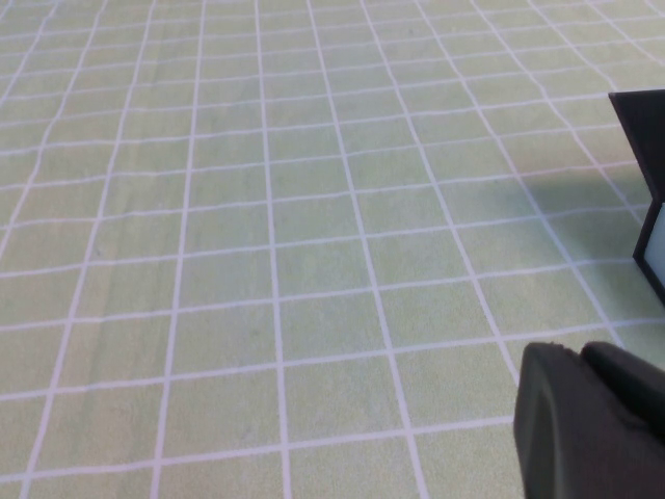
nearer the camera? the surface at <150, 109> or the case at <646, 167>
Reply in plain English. Should be the case at <646, 167>.
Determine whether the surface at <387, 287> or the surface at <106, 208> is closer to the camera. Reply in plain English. The surface at <387, 287> is closest.
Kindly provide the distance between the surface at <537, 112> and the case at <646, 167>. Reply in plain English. Around 14.8 centimeters.
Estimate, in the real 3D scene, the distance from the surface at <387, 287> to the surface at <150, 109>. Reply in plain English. Looks like 23.6 centimeters.
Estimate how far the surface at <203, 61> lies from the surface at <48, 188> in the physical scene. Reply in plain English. Looks like 17.4 centimeters.
